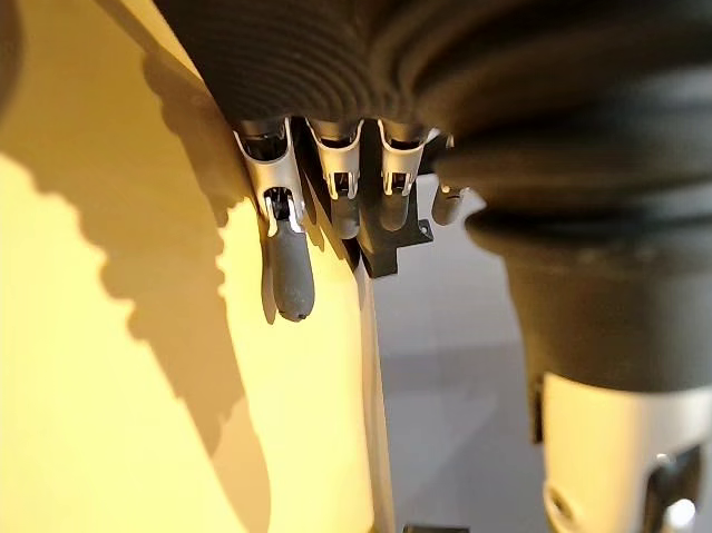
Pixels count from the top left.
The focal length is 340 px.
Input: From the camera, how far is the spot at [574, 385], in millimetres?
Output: ~53 millimetres
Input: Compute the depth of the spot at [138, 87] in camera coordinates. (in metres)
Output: ~0.071 metres
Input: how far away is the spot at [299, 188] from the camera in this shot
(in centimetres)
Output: ~13.2 centimetres
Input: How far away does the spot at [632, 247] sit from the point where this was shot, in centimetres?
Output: ~4.2 centimetres
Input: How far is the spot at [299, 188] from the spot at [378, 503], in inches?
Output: ~8.9 inches
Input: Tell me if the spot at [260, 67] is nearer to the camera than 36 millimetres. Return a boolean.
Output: False
